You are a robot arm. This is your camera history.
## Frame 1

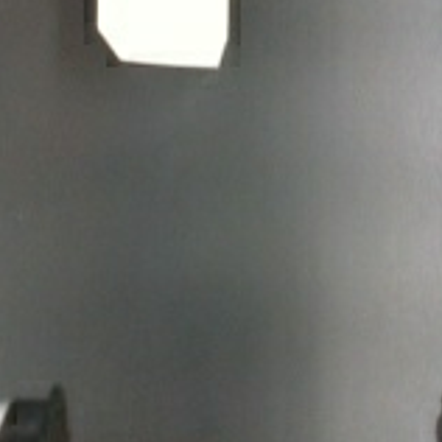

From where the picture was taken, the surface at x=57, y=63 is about 130 mm away.
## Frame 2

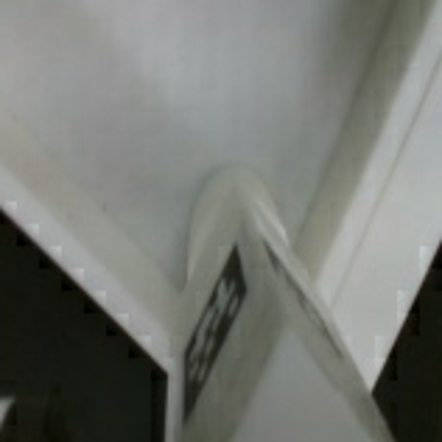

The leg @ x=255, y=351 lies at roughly 73 mm from the camera.
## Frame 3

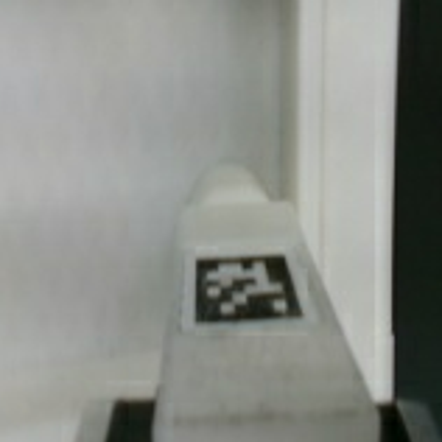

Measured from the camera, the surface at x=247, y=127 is 151 mm away.
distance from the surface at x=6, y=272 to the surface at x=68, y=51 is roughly 48 mm
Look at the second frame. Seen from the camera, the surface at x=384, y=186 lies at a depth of 133 mm.
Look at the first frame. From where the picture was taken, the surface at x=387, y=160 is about 139 mm away.
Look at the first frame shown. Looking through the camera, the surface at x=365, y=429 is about 144 mm away.
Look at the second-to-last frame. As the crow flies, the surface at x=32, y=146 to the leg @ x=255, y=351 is 104 mm.
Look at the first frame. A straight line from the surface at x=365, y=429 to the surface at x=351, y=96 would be 60 mm long.
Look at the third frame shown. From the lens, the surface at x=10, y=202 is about 149 mm away.
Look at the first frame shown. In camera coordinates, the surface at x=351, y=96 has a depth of 137 mm.
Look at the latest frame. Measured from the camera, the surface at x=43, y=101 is 146 mm away.
